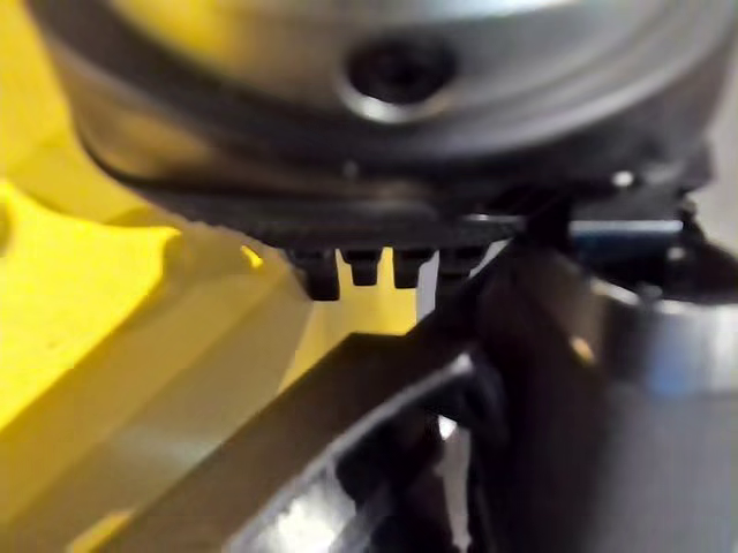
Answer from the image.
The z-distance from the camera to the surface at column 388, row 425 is 5.3 cm.
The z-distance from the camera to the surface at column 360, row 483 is 5.2 cm.
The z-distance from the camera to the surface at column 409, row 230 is 6.4 cm.
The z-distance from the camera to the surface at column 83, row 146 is 5.6 cm.
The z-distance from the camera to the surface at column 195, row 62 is 4.4 cm.
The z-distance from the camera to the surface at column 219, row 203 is 5.8 cm.
